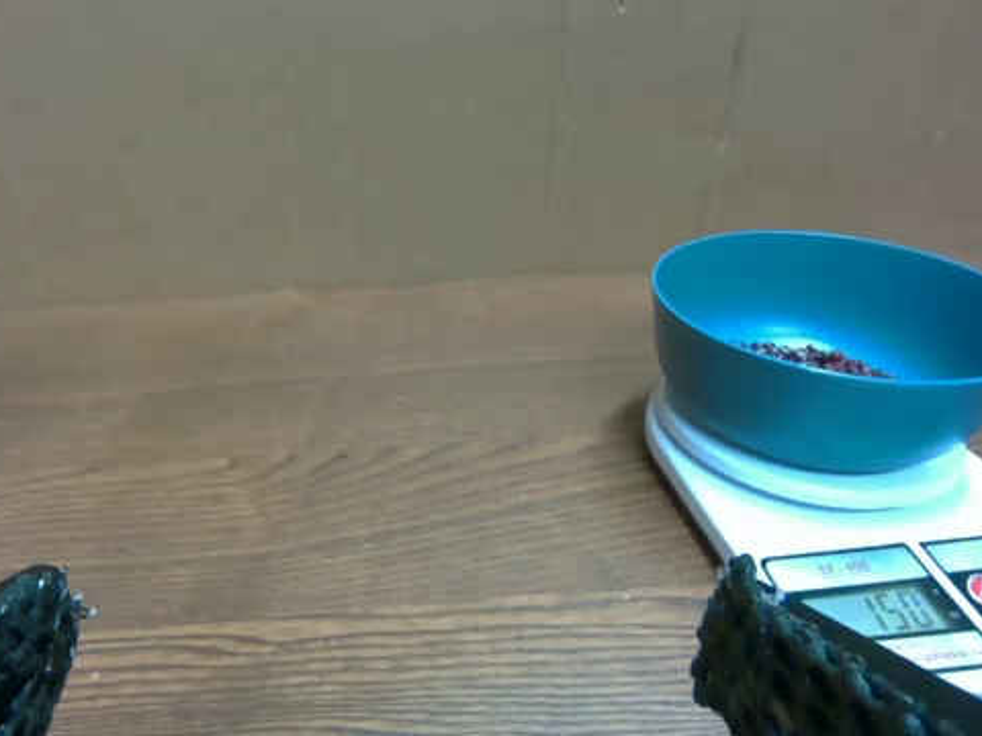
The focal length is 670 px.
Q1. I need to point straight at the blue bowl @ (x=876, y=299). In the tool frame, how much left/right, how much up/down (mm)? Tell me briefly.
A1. Move 271 mm right and 57 mm down.

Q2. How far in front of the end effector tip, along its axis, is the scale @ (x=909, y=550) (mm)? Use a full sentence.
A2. The forward distance from the fingertips along the tool axis to the scale @ (x=909, y=550) is 153 mm.

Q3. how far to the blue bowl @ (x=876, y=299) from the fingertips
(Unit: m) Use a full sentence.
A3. From the end effector fingertips to the blue bowl @ (x=876, y=299) it is 0.396 m.

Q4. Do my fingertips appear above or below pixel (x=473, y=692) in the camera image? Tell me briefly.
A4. The fingertips appear above pixel (x=473, y=692) in the camera image.

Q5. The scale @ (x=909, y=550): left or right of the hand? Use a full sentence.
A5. Compared with the jaws, the scale @ (x=909, y=550) is off to the right.

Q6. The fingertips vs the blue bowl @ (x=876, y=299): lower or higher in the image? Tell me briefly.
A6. In the image, the fingertips appear lower than the blue bowl @ (x=876, y=299).

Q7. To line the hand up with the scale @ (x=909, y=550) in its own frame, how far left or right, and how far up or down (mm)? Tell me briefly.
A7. It's 223 mm right and 125 mm down.

